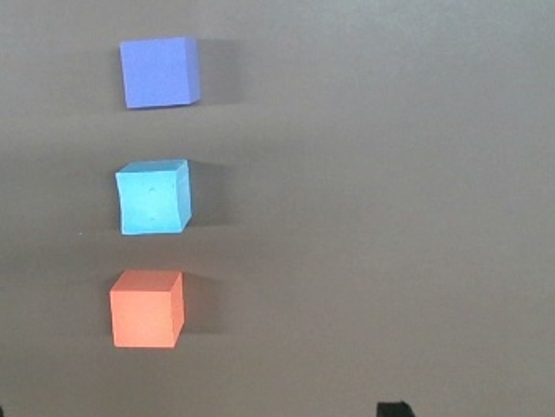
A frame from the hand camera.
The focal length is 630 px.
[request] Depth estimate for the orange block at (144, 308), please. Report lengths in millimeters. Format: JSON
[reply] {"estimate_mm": 618}
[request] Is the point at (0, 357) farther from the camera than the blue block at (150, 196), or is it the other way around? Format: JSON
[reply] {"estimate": "point at (0, 357)"}
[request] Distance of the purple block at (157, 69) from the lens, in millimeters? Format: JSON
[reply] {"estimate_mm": 558}
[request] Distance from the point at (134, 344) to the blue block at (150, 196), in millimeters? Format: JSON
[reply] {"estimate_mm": 155}
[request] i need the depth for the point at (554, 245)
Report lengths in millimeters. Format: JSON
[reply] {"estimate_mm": 640}
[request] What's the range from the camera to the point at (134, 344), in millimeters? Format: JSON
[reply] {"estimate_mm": 628}
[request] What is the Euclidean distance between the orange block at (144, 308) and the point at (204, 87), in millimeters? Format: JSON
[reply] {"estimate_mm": 227}
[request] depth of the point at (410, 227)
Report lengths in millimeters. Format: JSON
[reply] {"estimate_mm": 644}
